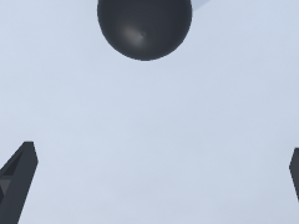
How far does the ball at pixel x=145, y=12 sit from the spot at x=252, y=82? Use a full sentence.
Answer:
The straight-line distance between the spot at x=252, y=82 and the ball at pixel x=145, y=12 is 9.3 cm.
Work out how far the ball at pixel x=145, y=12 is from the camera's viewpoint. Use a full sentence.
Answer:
Measured from the camera, the ball at pixel x=145, y=12 is 16.6 cm away.
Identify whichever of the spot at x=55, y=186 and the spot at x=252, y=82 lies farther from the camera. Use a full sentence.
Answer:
Depth comparison of the spot at x=55, y=186 and the spot at x=252, y=82: the farther is the spot at x=55, y=186.
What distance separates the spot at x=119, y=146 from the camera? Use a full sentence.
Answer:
The distance between the lens and the spot at x=119, y=146 is 26.4 cm.
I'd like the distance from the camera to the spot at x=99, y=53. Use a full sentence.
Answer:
The spot at x=99, y=53 is at a depth of 22.4 cm.
